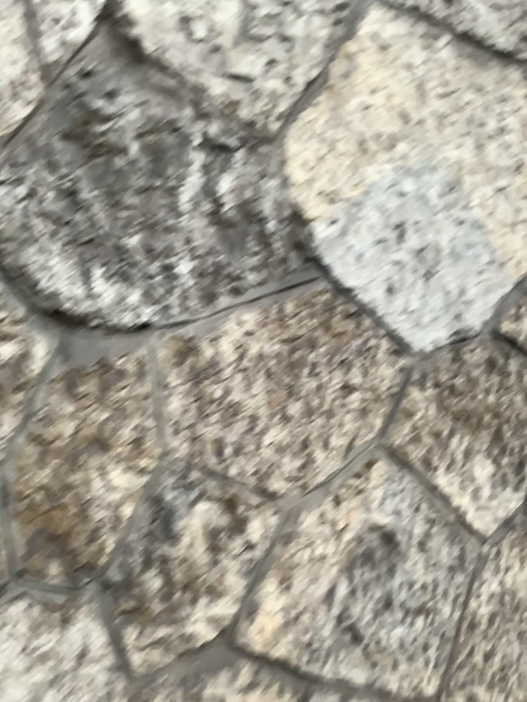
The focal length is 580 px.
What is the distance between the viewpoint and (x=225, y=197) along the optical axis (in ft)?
3.17

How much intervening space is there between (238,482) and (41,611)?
38 cm

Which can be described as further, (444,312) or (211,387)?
(444,312)

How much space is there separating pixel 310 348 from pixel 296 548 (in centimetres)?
36

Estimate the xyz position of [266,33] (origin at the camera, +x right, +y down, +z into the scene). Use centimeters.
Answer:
(1, -52, 96)

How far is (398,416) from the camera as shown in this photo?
1078 mm

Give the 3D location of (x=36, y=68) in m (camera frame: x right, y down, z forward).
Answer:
(-0.34, -0.42, 0.87)

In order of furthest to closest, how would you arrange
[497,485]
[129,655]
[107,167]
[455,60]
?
1. [497,485]
2. [455,60]
3. [129,655]
4. [107,167]

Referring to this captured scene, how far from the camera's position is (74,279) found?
2.99ft

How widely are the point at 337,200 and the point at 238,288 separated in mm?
237

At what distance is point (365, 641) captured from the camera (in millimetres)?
1109

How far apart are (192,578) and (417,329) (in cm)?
60

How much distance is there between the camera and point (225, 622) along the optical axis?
1025 millimetres

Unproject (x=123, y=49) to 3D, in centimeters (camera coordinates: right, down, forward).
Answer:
(-22, -47, 91)

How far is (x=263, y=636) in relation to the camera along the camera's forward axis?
1.05 metres

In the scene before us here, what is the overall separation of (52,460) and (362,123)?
30.7 inches

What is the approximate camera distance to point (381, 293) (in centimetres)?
105

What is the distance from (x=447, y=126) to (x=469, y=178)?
10 cm

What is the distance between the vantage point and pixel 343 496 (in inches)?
41.8

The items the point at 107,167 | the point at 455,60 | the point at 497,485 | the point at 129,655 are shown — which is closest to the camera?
the point at 107,167

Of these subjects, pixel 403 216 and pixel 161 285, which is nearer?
pixel 161 285

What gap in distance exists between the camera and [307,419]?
1032 mm

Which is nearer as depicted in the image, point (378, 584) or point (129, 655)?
point (129, 655)
